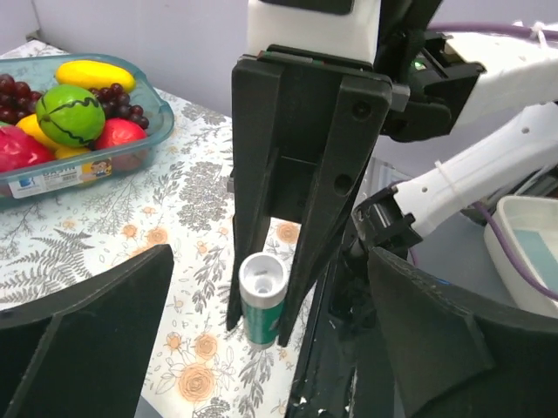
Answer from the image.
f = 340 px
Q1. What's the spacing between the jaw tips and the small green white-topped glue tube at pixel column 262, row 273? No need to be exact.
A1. 12 millimeters

